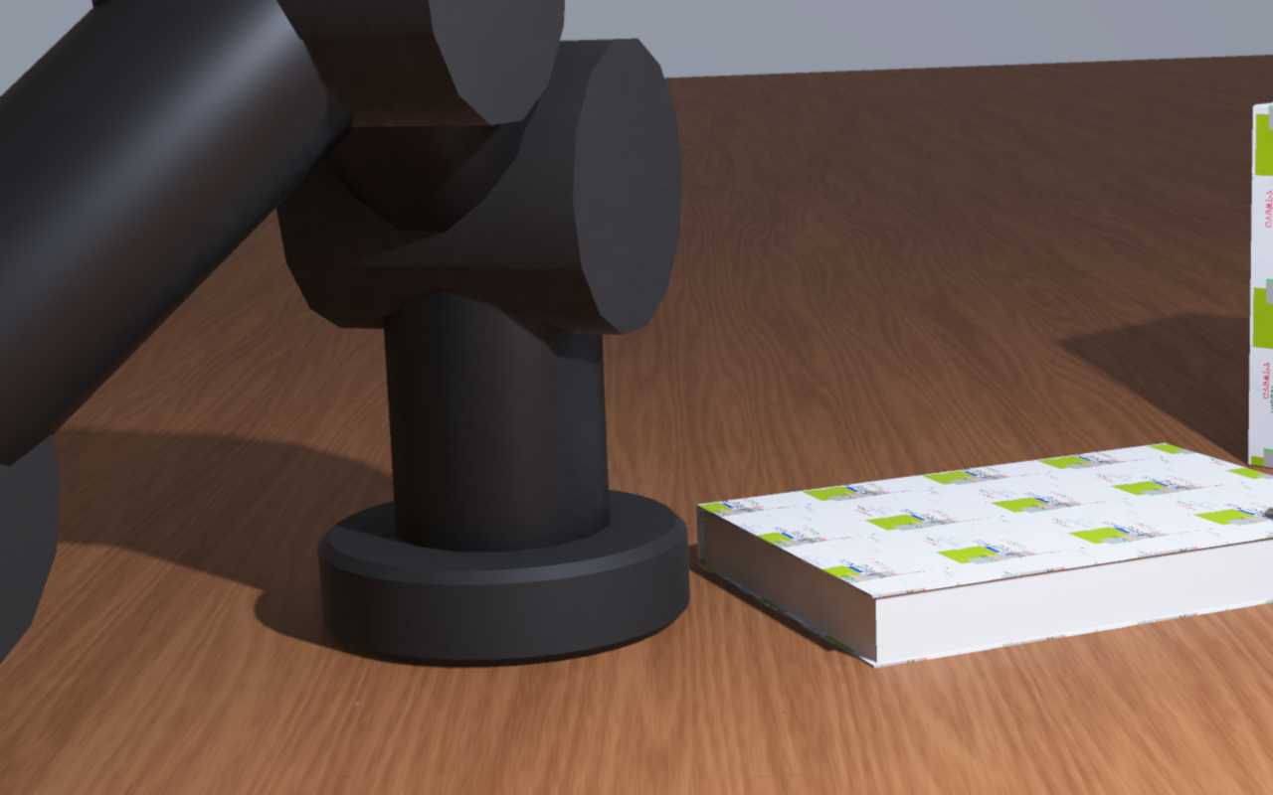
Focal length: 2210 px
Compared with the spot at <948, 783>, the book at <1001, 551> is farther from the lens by 6.1 inches.
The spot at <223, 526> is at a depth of 39.3 inches.
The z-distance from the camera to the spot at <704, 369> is 53.1 inches.
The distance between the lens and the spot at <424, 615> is 30.5 inches.
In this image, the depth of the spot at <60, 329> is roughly 25.1 inches.
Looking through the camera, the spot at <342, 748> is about 27.5 inches away.
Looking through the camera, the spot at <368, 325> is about 32.3 inches away.
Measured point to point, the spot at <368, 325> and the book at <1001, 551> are 9.7 inches apart.
